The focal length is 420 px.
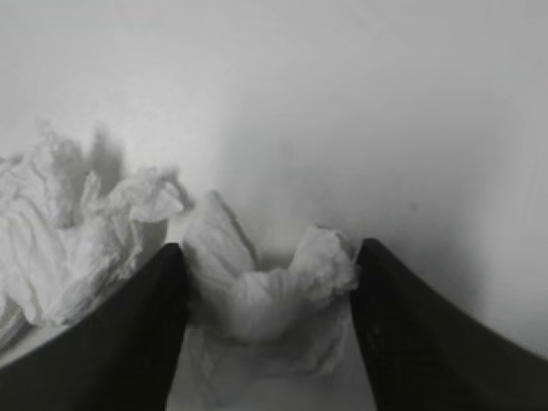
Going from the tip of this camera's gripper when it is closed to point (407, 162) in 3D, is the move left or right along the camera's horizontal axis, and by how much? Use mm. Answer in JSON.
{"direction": "right", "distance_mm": 39}

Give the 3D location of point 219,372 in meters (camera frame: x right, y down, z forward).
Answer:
(-0.015, 0.050, 0.116)

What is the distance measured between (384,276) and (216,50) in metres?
0.075

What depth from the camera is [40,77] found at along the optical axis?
0.114m

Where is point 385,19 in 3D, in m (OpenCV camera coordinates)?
(0.031, -0.048, 0.120)

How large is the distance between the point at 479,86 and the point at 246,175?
0.237 ft

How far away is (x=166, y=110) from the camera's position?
117 millimetres

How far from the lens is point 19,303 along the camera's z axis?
10.7 cm

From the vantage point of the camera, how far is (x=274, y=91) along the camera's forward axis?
11.9cm

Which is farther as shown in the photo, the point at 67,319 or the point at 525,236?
the point at 525,236

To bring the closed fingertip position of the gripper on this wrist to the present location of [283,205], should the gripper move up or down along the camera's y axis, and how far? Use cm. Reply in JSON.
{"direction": "up", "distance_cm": 2.1}

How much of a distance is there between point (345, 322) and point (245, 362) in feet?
0.099

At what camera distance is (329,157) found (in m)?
0.120

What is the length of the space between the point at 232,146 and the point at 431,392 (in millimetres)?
76

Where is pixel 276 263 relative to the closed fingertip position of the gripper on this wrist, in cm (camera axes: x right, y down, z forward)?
(0.2, -0.4, 0.0)

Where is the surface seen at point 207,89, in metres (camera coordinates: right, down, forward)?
(-0.019, -0.028, 0.117)

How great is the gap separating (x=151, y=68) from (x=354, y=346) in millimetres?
97

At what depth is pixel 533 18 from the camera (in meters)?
0.123

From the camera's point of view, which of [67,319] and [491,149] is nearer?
[67,319]

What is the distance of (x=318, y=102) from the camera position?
0.119 metres

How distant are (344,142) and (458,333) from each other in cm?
6.1

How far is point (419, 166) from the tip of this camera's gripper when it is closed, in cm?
5.4

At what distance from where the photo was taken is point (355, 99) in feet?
0.394

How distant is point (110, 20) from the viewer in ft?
0.376
